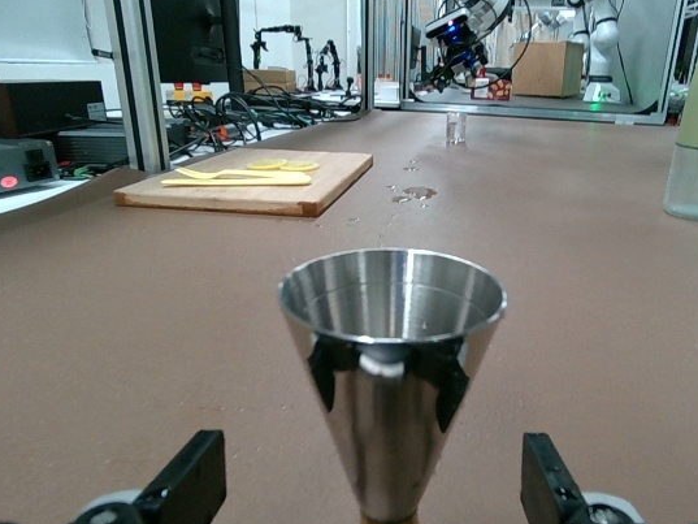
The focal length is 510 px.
> Give the sideways, vertical and forward/back distances from the fingertips to the jigger at [391, 363].
8 mm to the right, 49 mm up, 71 mm back
